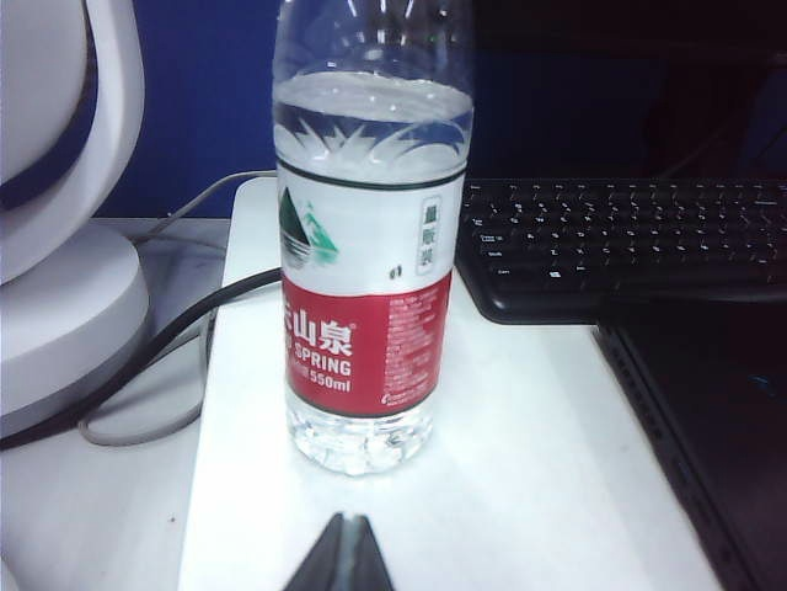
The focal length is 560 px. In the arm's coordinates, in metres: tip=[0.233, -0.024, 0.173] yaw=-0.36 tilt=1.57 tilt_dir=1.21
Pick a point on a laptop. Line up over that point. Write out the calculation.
Laptop: pixel (726, 431)
Where the gripper would land: below the picture
Offset right in the picture ≈ 0.138 m
Offset up in the picture ≈ 0.103 m
Picture right, in the arm's axes = (cos(yaw), sin(yaw)) = (cos(-0.36), sin(-0.36)) = (0.936, -0.352)
Picture up, in the arm's axes = (-sin(yaw), cos(yaw)) = (0.352, 0.936)
Move = offset right · picture right + offset up · picture up = 0.138 · (0.936, -0.352) + 0.103 · (0.352, 0.936) = (0.165, 0.048) m
Target = tip + move = (0.233, -0.024) + (0.165, 0.048) = (0.398, 0.024) m
Distance to move = √(0.165² + 0.048²) = 0.172 m
Lined up before moving (within 0.02 m)? 0.172 ≥ 0.02, so no
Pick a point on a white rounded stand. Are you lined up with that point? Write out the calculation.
White rounded stand: pixel (62, 309)
Where the gripper would land: below the picture
Offset right in the picture ≈ -0.150 m
Offset up in the picture ≈ 0.163 m
Picture right, in the arm's axes = (cos(yaw), sin(yaw)) = (cos(-0.36), sin(-0.36)) = (0.936, -0.352)
Picture up, in the arm's axes = (-sin(yaw), cos(yaw)) = (0.352, 0.936)
Move = offset right · picture right + offset up · picture up = -0.150 · (0.936, -0.352) + 0.163 · (0.352, 0.936) = (-0.083, 0.205) m
Target = tip + move = (0.233, -0.024) + (-0.083, 0.205) = (0.150, 0.181) m
Distance to move = √((-0.083)² + 0.205²) = 0.221 m
Lined up (within 0.02 m)? 0.221 ≥ 0.02, so no
